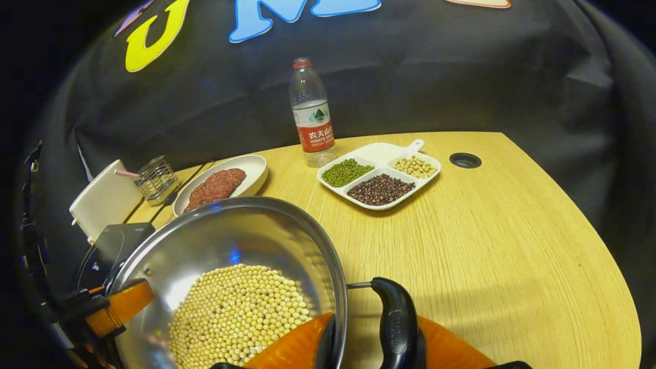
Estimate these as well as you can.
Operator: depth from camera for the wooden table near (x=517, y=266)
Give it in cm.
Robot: 15.7 centimeters
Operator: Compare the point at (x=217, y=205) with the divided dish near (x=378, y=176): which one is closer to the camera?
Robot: the point at (x=217, y=205)
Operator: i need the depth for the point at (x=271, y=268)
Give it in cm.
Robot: 21.5 centimeters
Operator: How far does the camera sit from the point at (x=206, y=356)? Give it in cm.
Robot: 13.6 centimeters
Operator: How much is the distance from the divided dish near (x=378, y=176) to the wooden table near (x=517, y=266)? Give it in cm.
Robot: 22.8 centimeters
